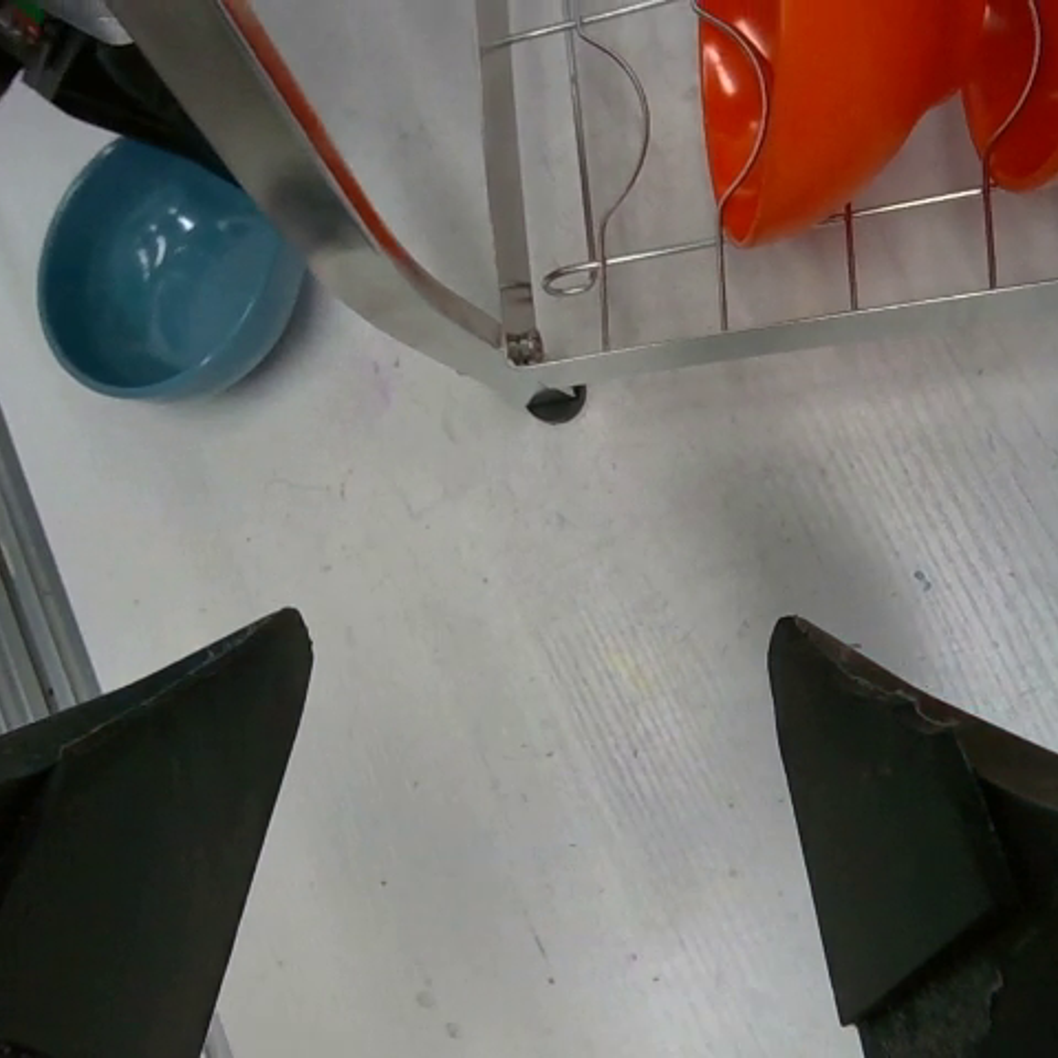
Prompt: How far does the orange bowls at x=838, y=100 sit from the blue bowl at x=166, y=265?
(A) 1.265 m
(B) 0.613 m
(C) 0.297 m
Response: C

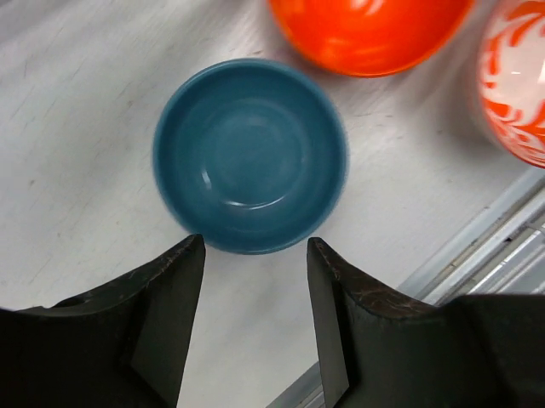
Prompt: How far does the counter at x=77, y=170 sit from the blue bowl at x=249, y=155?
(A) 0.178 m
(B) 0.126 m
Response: B

